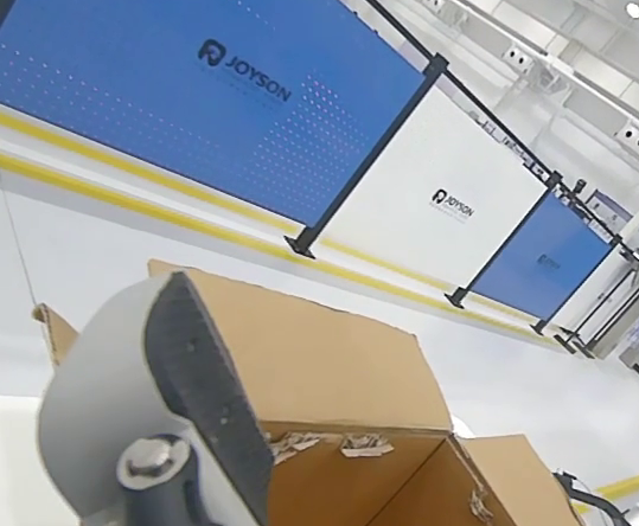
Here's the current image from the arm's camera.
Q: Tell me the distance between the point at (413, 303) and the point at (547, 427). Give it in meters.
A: Around 1.10 m
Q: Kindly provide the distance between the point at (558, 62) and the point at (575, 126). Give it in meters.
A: Around 1.02 m
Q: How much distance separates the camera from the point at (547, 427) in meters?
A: Around 3.15 m
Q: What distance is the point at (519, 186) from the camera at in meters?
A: Around 3.37 m
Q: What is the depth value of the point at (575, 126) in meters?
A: Around 8.33 m
